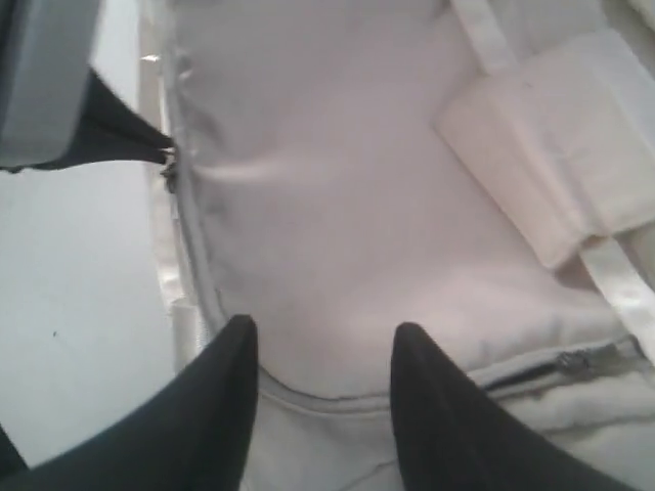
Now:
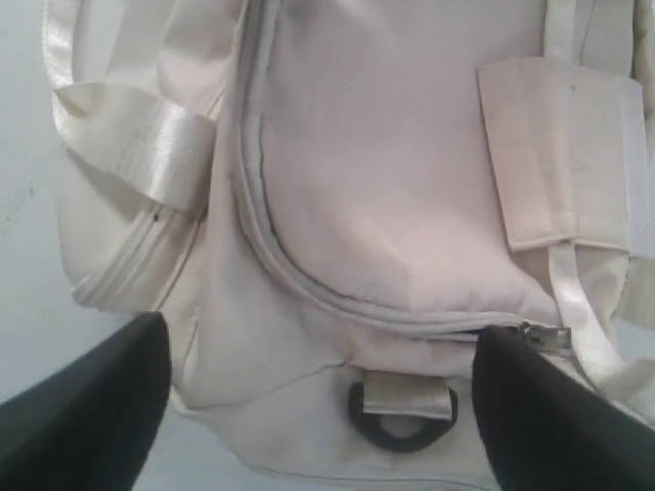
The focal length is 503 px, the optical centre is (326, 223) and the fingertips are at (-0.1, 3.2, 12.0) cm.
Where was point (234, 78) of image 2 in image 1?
[188, 273]
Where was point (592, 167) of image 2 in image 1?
[588, 148]
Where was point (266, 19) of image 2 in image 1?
[190, 226]
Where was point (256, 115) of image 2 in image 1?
[210, 290]
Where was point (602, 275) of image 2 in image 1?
out of view
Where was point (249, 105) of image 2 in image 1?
[202, 287]
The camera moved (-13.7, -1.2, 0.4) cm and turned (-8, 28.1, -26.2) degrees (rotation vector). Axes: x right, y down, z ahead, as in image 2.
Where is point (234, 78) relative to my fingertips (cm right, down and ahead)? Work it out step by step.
Same point in image 1: (188, 273)
Lens distortion: small
Corrected for the turn = (188, 273) rotated by (8, -28.1, 26.2) degrees = (-135, 51)
Shift in x = -135 − 234 = -369 px
Pixels from centre = -135 − 326 = -461 px
Depth = (focal length × move right − pixels from centre × move ahead) ÷ shift = (503 × (-13.7) − (-461) × 0.4) ÷ (-369) = (-6891.1 − (-184.4)) ÷ (-369) = -6706.7 ÷ (-369) = 18.2 cm
Right of the camera = (x − centre x) × depth ÷ focal length = (234 − 326) × 18.2 ÷ 503 = -3.3 cm
Down from the camera = (y − centre y) × depth ÷ focal length = (78 − 223) × 18.2 ÷ 503 = -5.2 cm
Offset = (right, down, depth) − fingertips = (-3.3, -5.2, 18.2) − (-0.1, 3.2, 12.0) = (-3.2, -8.4, 6.2) cm
If I closed now, would that point be between the fingertips? no
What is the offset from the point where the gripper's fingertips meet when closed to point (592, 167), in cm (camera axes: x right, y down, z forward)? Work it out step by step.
Same point in image 1: (588, 148)
Lens distortion: small
Corrected for the turn = (588, 148) rotated by (8, -28.1, 26.2) degrees = (350, 148)
Shift in x = 350 − 592 = -242 px
Pixels from centre = 350 − 326 = 24 px
Depth = (focal length × move right − pixels from centre × move ahead) ÷ shift = (503 × (-13.7) − 24 × 0.4) ÷ (-242) = (-6891.1 − 9.6) ÷ (-242) = -6900.7 ÷ (-242) = 28.5 cm
Right of the camera ≈ 14.9 cm
Down from the camera ≈ -3.1 cm
Offset = (right, down, depth) − fingertips = (14.9, -3.1, 28.5) − (-0.1, 3.2, 12.0) = (15.0, -6.3, 16.5) cm
If I closed now, would that point be between the fingertips? no
